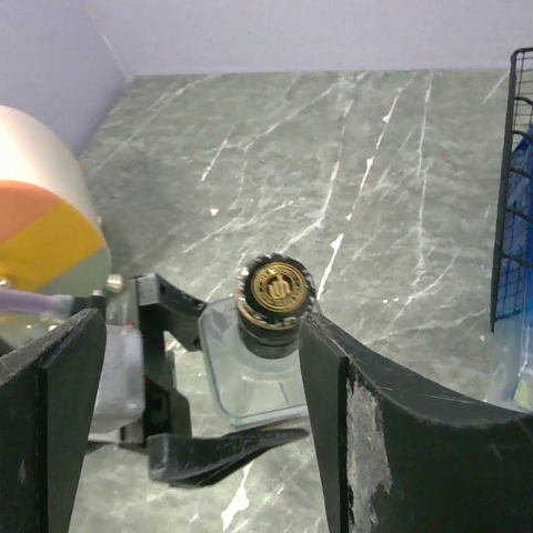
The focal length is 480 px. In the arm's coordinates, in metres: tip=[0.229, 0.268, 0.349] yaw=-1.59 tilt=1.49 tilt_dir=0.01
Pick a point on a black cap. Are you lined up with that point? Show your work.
Black cap: pixel (275, 294)
Where the gripper would land if lowered vertically: (369, 501)
Gap right in the picture ≈ 0.016 m (measured in the arm's xy plane; from this camera angle, the point appears left of the landing spot)
Gap up in the picture ≈ 0.023 m
Picture right, in the arm's axes = (cos(yaw), sin(yaw)) = (cos(-1.59), sin(-1.59)) = (-0.019, -1.000)
Picture up, in the arm's axes = (-sin(yaw), cos(yaw)) = (1.000, -0.019)
Move = gap right * picture right + gap up * picture up = 0.016 * (-0.019, -1.000) + 0.023 * (1.000, -0.019) = (0.023, -0.016) m
Goal = tip + move = (0.229, 0.268) + (0.023, -0.016) = (0.252, 0.252) m
Length of the move = sqrt(0.023^2 + (-0.016)^2) = 0.028 m
Lined up (within 0.02 m)? 0.028 >= 0.02, so no
